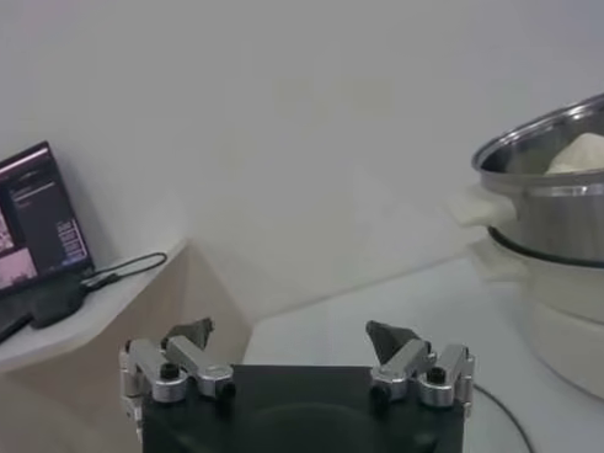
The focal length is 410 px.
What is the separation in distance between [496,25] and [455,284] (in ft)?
1.285

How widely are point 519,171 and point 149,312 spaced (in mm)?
671

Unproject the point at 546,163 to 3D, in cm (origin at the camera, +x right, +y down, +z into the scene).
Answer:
(27.5, -7.1, 47.1)

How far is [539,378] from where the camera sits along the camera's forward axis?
16.40 inches

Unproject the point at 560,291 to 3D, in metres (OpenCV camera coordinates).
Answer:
(0.215, 0.054, 0.350)

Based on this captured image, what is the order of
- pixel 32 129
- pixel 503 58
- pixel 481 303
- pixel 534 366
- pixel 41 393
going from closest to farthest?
pixel 534 366
pixel 481 303
pixel 503 58
pixel 32 129
pixel 41 393

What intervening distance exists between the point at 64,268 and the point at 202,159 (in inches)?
12.98

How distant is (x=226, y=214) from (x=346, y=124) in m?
0.258

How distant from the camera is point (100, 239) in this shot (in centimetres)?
74.9

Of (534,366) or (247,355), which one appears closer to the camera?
(534,366)

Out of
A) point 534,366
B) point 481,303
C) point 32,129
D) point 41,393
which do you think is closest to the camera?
point 534,366

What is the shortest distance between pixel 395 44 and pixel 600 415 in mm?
532

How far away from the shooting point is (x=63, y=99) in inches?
27.14

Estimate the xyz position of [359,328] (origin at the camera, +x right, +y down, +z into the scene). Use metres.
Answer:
(0.086, 0.154, 0.620)

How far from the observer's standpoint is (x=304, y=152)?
26.98 inches

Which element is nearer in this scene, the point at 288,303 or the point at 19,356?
the point at 19,356

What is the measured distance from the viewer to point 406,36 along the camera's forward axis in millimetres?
630

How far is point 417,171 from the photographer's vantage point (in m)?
0.681

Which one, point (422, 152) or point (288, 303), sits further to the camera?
point (288, 303)

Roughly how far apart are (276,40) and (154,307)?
53.7 centimetres

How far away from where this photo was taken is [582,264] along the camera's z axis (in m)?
0.314

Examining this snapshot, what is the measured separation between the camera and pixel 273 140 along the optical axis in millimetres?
684

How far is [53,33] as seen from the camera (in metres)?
0.663
